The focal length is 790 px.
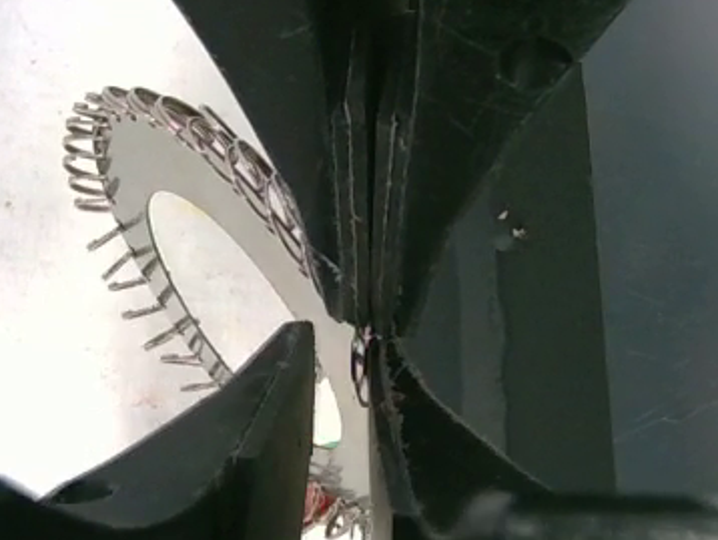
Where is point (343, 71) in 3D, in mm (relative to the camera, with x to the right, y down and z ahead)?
(-2, -24, 94)

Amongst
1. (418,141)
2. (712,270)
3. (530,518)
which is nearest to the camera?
(530,518)

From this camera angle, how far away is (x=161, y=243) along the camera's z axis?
38.1 centimetres

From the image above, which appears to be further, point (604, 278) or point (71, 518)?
point (604, 278)

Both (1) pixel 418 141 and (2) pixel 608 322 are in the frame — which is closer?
(1) pixel 418 141

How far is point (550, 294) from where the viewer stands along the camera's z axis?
0.449 meters

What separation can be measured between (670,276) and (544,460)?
147mm

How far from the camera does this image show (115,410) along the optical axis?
1.180 feet

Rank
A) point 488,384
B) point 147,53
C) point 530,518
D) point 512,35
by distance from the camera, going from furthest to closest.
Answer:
point 488,384, point 147,53, point 512,35, point 530,518

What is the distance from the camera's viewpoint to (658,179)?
1.627ft

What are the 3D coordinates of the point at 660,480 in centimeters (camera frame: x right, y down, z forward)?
(17.4, 12.1, 45.3)

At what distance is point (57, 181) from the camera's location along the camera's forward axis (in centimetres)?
37.0

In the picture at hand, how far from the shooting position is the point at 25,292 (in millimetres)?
356

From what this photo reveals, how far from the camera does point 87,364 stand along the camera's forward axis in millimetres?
359

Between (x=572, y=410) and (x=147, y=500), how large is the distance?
15.63 inches

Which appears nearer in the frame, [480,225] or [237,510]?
[237,510]

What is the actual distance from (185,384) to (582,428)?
0.219 meters

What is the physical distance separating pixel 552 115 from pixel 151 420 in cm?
28.8

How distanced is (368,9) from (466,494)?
0.055 metres

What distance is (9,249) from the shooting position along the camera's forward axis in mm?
357

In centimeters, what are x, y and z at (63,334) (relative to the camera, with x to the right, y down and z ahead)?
(-13.4, 2.9, 35.8)

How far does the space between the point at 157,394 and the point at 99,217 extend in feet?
0.288

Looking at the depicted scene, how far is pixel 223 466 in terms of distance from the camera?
0.082 metres
